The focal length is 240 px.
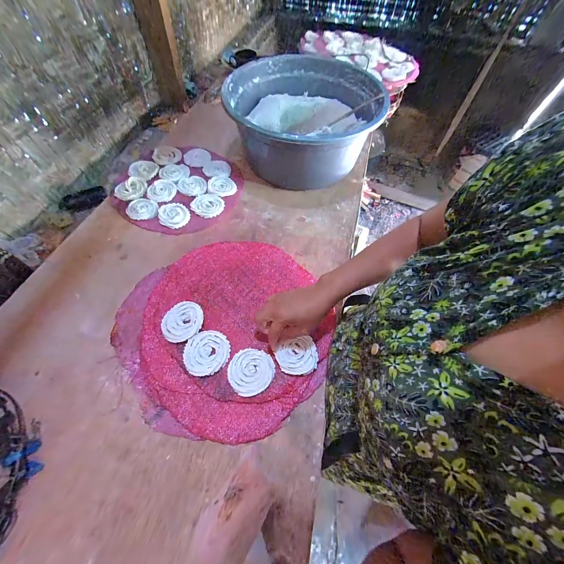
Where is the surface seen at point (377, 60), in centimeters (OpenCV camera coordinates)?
(31.3, -72.7, 80.1)

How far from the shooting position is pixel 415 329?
0.807ft

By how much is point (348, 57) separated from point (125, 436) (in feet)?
3.718

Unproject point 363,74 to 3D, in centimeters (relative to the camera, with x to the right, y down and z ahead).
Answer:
(22.6, -57.6, 68.0)

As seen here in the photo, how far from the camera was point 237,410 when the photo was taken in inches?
15.58

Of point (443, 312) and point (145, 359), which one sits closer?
point (443, 312)

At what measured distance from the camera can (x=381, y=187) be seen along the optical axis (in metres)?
2.070

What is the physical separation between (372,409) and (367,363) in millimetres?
50

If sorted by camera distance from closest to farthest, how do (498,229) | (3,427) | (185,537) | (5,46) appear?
(498,229) < (185,537) < (3,427) < (5,46)

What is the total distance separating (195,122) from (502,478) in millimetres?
1216

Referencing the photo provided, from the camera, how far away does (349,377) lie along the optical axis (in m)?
0.352

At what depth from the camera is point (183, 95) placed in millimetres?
1028

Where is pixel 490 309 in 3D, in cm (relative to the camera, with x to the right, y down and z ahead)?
(17.1, 2.2, 20.0)

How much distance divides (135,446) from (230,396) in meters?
0.152

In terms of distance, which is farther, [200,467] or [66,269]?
[66,269]

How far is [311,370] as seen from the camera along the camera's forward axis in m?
0.425

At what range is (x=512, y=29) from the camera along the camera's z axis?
1.526 m

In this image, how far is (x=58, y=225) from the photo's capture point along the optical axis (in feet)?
2.261

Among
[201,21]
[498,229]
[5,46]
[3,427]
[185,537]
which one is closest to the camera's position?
[498,229]

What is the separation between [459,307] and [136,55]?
1178mm

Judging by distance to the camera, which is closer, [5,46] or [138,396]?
[138,396]

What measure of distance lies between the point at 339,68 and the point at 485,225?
755mm

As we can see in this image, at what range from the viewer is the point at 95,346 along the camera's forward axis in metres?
0.444
